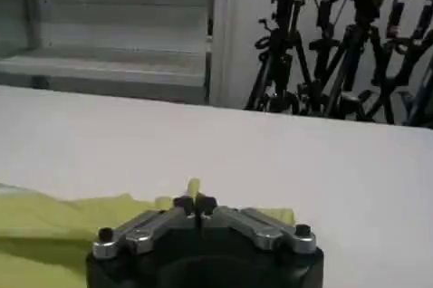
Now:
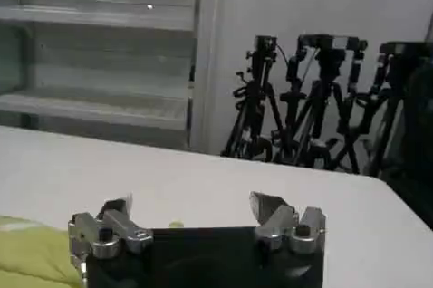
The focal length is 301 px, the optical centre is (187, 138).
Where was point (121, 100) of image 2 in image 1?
[134, 58]
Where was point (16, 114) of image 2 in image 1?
[26, 77]
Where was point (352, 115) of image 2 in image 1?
[390, 64]
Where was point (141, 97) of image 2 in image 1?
[155, 53]
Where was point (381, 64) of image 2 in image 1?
[429, 2]
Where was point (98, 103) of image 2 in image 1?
[109, 61]
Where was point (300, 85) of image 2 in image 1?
[332, 31]
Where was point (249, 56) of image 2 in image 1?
[274, 0]
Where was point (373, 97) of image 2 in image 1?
[416, 42]
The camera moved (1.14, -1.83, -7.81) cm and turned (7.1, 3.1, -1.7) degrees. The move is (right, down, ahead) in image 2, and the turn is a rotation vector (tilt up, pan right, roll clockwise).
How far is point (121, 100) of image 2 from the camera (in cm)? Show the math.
In image 1: (134, 58)
Lens distortion: small
Corrected for the turn = (134, 58) rotated by (-7.1, -3.1, 1.7) degrees = (120, 94)
Shift in y = 94 − 100 = -6 px, too small to triangulate
Estimated depth ≈ 141.6 cm
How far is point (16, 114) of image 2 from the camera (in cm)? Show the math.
In image 1: (26, 77)
Lens distortion: small
Corrected for the turn = (26, 77) rotated by (-7.1, -3.1, 1.7) degrees = (9, 109)
Shift in x = 9 − 16 = -7 px, too small to triangulate
Estimated depth ≈ 158.9 cm
